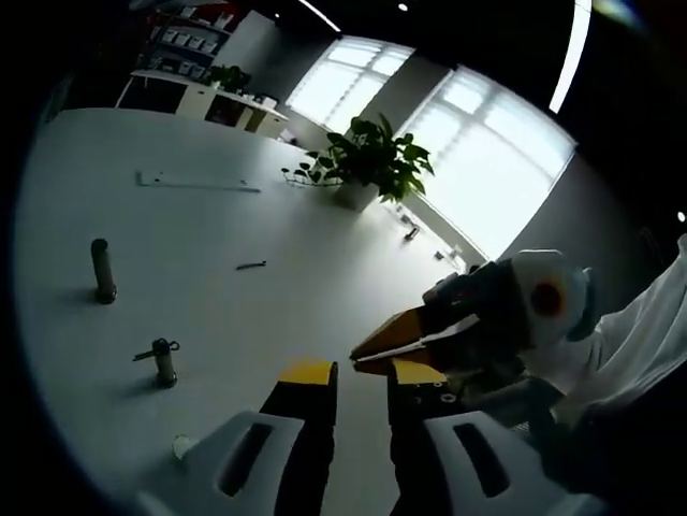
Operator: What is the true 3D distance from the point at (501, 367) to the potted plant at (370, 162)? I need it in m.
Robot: 0.727 metres
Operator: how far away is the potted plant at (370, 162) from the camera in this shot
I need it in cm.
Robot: 72.5 centimetres
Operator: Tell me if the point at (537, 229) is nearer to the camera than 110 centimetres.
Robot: no
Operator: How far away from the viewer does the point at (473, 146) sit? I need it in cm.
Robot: 203.0 centimetres
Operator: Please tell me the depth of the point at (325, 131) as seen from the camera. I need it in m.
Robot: 2.899 metres
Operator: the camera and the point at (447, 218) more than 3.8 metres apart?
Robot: no
